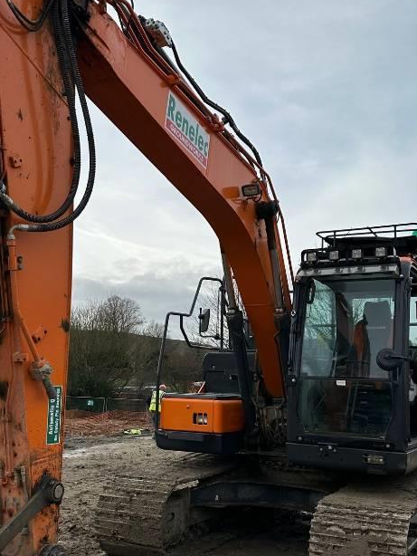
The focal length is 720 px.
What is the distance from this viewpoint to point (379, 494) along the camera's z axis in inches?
242

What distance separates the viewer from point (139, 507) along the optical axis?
635 centimetres

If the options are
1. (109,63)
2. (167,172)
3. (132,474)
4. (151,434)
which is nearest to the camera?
(109,63)

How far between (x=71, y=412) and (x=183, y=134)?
83.7ft

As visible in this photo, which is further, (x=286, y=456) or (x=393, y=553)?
(x=286, y=456)

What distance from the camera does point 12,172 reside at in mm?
3749

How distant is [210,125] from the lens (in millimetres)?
5896

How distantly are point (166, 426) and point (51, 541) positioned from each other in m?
3.50

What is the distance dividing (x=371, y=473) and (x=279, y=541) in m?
1.82

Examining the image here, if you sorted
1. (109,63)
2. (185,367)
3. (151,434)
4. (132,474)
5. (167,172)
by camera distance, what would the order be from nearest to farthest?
(109,63)
(167,172)
(132,474)
(151,434)
(185,367)

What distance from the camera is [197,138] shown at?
5698 mm

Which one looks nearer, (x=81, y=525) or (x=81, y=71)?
(x=81, y=71)

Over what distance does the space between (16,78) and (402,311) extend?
12.5 feet

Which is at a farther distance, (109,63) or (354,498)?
(354,498)

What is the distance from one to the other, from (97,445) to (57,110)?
1463cm

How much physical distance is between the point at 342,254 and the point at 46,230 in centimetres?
356

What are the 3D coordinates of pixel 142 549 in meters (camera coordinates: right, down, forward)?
(-0.58, 2.38, 6.29)

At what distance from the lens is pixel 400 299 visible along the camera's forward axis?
6244mm

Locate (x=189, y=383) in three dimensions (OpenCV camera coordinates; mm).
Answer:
(-672, 3709, 25398)

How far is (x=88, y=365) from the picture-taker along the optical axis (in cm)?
3234

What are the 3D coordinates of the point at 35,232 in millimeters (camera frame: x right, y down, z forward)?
(-910, -240, 3798)

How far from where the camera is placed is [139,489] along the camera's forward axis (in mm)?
6486

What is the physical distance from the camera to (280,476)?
7.20 meters
